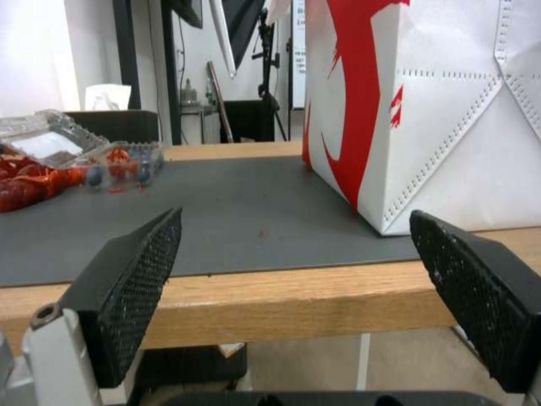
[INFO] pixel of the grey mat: (253, 225)
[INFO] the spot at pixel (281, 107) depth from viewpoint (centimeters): 256.9
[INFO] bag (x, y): (450, 112)
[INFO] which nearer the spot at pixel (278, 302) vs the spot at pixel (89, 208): spot at pixel (278, 302)
